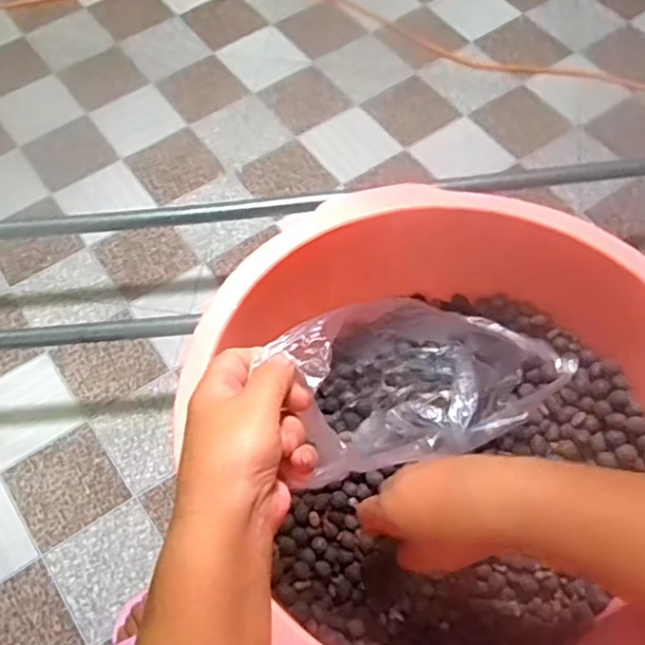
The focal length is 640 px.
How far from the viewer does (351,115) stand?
121.9 centimetres

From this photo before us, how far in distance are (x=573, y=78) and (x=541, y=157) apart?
0.175m

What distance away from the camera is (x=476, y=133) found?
1.192 meters

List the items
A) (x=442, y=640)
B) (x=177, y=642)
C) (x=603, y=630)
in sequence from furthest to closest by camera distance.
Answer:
(x=442, y=640) > (x=603, y=630) > (x=177, y=642)

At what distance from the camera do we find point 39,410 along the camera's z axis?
90.9 cm

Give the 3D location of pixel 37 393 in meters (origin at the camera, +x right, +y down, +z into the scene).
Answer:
(-0.424, 0.107, 0.924)

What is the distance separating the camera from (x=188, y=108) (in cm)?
123.3

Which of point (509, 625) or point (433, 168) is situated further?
point (433, 168)

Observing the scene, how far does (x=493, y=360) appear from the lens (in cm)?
54.7

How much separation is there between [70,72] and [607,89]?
0.990 meters

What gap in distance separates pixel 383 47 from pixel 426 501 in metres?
1.114

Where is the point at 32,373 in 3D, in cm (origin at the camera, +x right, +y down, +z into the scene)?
(-43.8, 7.9, 94.2)

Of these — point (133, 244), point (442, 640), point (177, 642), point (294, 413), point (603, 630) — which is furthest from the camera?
point (133, 244)

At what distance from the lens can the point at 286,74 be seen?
4.170ft

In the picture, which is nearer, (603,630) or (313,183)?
(603,630)

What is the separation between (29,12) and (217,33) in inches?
15.37

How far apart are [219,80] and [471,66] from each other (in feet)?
1.557

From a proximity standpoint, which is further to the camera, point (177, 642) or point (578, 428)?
point (578, 428)

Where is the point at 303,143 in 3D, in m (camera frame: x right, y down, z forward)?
(-0.038, -0.314, 1.192)

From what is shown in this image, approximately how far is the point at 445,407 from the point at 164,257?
676mm

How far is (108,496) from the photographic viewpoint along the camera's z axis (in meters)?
0.851

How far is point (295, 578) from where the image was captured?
50.4 centimetres

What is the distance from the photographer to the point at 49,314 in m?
0.992
